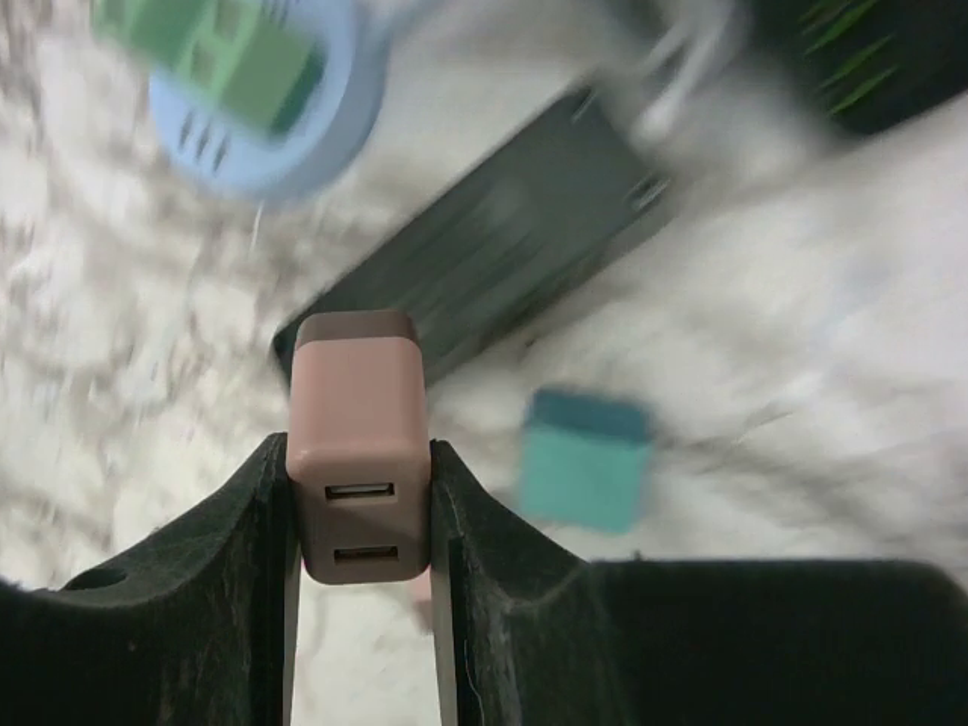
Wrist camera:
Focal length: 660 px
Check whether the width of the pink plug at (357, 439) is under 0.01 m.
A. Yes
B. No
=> B.
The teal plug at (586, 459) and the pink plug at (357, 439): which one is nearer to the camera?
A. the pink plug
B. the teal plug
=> A.
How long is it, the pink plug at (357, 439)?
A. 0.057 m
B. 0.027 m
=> A.
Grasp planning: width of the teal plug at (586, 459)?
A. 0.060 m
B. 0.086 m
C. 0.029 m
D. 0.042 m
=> D.
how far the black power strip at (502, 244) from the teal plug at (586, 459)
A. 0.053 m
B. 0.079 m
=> B.
